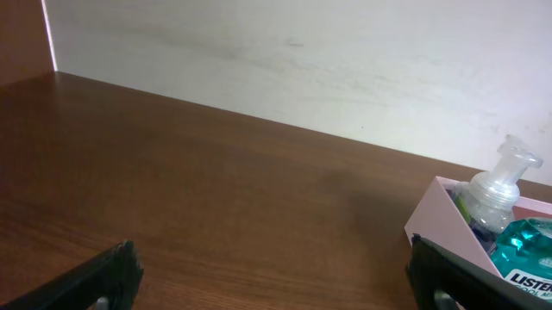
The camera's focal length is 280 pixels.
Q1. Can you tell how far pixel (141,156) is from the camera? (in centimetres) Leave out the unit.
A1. 42.2

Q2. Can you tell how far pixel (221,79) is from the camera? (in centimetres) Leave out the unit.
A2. 60.7

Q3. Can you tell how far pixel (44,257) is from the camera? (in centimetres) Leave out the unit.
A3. 25.7

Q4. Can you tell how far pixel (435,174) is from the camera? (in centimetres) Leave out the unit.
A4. 57.1

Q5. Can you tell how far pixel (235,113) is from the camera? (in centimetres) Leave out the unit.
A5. 63.0

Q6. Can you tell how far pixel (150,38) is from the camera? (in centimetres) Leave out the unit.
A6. 58.1

